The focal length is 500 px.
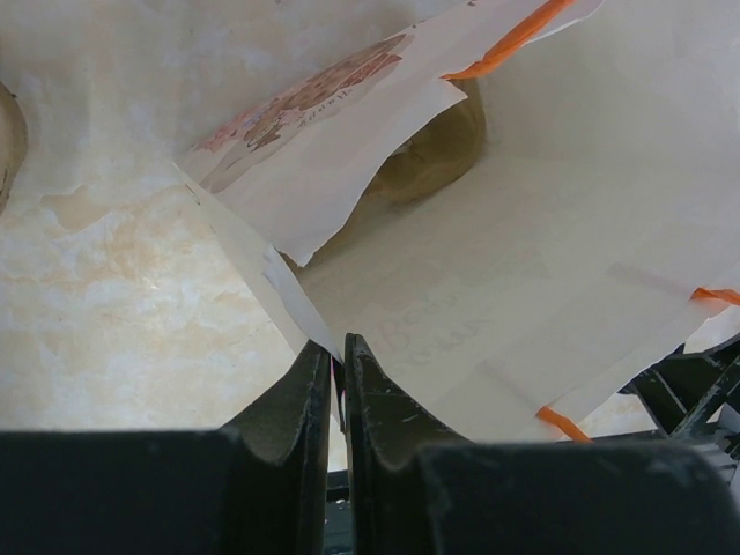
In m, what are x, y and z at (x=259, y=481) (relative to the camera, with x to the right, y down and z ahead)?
(-0.009, 0.016, 0.039)

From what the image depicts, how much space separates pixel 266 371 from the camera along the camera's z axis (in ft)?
1.391

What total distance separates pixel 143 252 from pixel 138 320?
0.177 feet

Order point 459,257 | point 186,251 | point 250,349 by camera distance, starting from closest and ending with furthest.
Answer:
point 459,257 → point 186,251 → point 250,349

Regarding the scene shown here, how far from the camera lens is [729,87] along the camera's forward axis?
222mm

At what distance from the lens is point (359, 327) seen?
0.268 m

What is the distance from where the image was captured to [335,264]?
1.128 feet

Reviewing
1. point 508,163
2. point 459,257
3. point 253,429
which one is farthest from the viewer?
point 508,163

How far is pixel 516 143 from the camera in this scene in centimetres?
33.8

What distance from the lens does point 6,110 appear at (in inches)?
9.66

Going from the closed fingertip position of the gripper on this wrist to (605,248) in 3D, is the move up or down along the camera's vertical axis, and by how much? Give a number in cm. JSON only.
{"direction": "up", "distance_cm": 3.3}

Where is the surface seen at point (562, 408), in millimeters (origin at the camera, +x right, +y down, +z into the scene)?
(71, 49, 189)

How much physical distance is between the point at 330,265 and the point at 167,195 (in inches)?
5.08

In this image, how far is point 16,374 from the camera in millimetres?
345

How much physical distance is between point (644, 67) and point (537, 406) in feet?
0.560

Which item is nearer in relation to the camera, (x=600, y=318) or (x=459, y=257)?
(x=600, y=318)

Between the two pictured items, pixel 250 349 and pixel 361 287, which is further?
pixel 250 349

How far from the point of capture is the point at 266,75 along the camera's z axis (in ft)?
1.163

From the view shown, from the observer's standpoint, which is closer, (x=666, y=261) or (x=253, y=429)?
(x=253, y=429)

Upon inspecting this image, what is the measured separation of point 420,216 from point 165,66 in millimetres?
200

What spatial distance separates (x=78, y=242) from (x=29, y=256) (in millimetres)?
33

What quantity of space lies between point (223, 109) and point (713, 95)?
286 mm

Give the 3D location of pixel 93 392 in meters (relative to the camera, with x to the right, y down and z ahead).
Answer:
(-0.214, 0.089, 0.371)

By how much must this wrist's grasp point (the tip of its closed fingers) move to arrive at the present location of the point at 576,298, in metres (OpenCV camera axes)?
(0.102, -0.010, 0.082)

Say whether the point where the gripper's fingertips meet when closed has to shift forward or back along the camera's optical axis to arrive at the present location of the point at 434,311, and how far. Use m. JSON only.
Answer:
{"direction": "forward", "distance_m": 0.111}

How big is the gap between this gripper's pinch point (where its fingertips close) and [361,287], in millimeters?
156

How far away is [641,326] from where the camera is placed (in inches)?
8.15
